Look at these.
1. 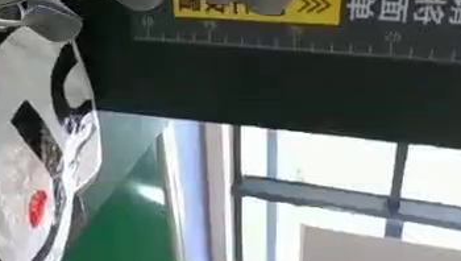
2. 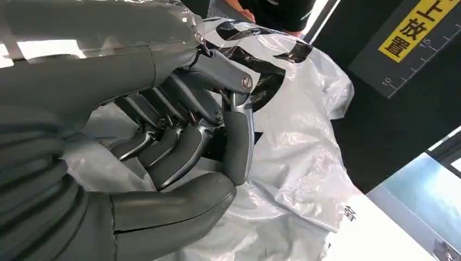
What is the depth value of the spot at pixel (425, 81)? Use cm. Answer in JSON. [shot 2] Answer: {"estimate_cm": 18.7}
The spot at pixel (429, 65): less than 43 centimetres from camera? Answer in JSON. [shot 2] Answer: {"estimate": true}
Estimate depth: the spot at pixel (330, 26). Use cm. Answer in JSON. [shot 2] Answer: {"estimate_cm": 22.6}
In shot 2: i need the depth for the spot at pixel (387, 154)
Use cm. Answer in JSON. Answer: {"estimate_cm": 21.7}
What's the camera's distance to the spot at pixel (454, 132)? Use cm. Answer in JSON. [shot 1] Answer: {"estimate_cm": 30.5}
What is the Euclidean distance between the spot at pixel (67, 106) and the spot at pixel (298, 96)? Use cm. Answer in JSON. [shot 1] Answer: {"estimate_cm": 12.9}
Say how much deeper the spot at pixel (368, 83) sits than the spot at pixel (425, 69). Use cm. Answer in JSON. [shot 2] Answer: {"estimate_cm": 3.0}
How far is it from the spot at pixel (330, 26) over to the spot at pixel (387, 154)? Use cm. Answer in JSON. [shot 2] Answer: {"estimate_cm": 13.5}
